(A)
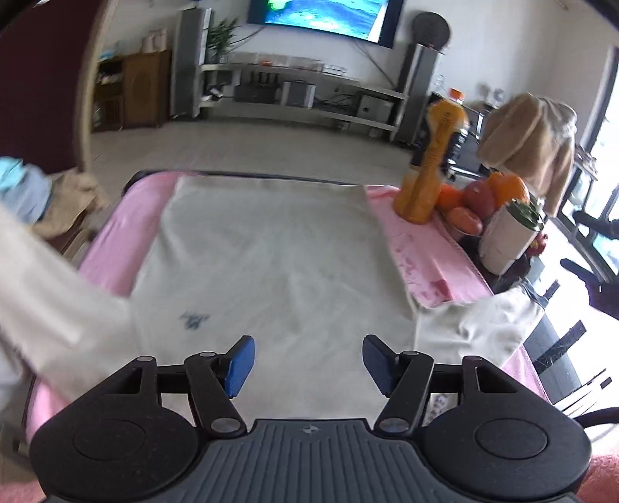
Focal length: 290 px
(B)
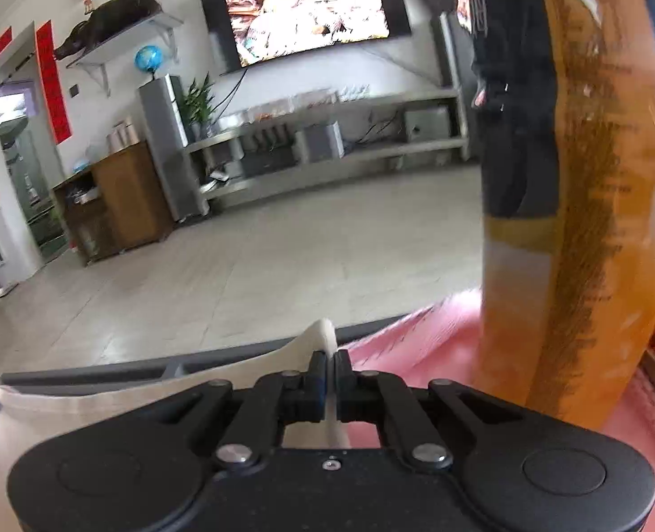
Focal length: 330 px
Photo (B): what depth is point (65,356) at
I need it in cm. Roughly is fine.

93

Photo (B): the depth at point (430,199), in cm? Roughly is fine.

133

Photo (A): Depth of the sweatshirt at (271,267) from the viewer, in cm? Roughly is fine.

39

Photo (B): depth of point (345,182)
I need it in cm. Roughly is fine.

173

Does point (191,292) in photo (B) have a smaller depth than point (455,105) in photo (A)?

No

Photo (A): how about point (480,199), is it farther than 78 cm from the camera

No

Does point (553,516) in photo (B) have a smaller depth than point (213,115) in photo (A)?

Yes

